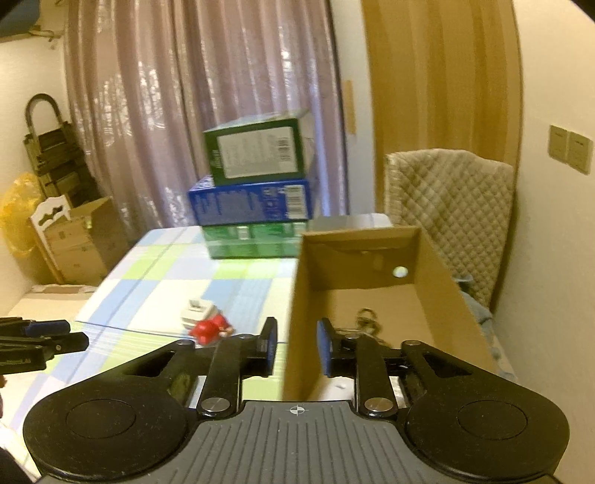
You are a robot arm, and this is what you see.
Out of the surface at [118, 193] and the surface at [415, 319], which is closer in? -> surface at [415, 319]
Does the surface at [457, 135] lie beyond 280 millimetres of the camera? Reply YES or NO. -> YES
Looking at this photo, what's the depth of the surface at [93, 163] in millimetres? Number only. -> 1590
